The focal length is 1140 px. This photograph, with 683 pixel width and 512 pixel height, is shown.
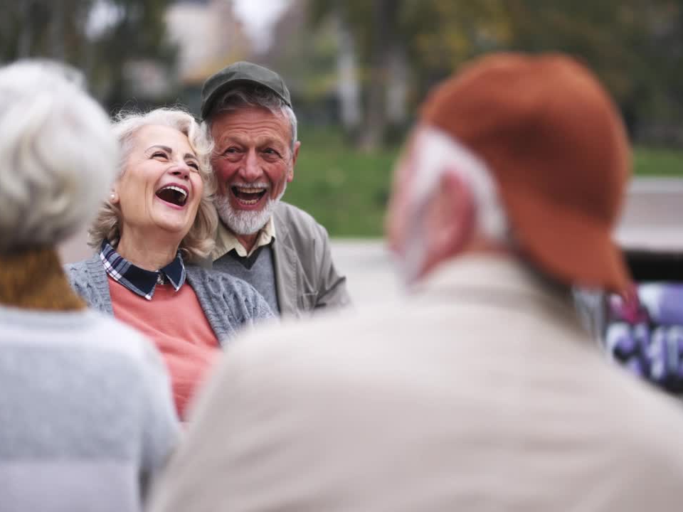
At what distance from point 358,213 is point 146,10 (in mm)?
25236

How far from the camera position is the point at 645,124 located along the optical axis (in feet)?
211

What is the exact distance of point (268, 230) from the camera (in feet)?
12.7

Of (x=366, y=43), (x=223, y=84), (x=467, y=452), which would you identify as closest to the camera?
(x=467, y=452)

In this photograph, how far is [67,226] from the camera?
1952 millimetres

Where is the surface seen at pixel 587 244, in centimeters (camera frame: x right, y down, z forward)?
(36, -2, 167)

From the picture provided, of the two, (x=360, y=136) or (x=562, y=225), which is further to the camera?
(x=360, y=136)

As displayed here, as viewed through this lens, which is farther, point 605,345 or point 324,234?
point 605,345

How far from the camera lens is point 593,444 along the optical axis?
62.2 inches

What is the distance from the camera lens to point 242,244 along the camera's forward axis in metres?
3.80

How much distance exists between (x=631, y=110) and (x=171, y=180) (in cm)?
5567

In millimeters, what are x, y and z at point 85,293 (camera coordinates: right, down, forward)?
(-701, 102, 3154)

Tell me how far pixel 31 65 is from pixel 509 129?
96 cm

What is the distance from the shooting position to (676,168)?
28679 mm

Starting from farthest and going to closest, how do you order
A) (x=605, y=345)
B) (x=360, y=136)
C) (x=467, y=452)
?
(x=360, y=136) → (x=605, y=345) → (x=467, y=452)

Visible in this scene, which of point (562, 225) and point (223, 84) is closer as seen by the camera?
point (562, 225)

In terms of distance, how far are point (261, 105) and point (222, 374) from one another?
7.50 feet

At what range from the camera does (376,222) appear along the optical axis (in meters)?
20.2

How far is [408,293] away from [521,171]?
0.31 m

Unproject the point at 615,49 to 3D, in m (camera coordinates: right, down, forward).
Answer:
(12.19, -9.19, 50.28)

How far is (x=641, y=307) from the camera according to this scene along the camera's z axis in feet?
26.6

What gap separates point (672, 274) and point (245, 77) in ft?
23.9

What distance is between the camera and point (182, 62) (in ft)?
256
